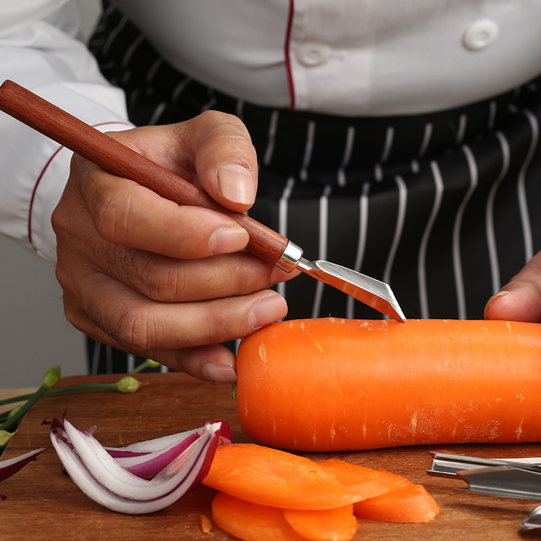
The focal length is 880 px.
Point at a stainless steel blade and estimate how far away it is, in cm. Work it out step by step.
Pixel: (355, 286)
Opposite edges: (301, 259), (405, 317)
Size in the image = sqrt((405 - 301)^2 + (317 - 259)^2) = 119 px
Physical size: about 4.3 cm
Depth = focal length * physical size / size in the image = 880 * 4.3 / 119 = 31.8 cm
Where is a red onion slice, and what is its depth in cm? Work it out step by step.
Pixel: (125, 481)
Opposite edges: (64, 466), (206, 473)
Size in the image = sqrt((206 - 64)^2 + (473 - 466)^2) = 142 px
Physical size: about 4.7 cm
Depth = focal length * physical size / size in the image = 880 * 4.7 / 142 = 29.1 cm
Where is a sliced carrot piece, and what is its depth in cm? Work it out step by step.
Pixel: (276, 479)
Opposite edges: (212, 464), (361, 498)
Size in the image = sqrt((361 - 212)^2 + (498 - 464)^2) = 153 px
Physical size: about 5.0 cm
Depth = focal length * physical size / size in the image = 880 * 5.0 / 153 = 28.8 cm
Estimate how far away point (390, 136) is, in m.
0.434
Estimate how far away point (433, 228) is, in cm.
45.2
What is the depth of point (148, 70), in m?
0.457
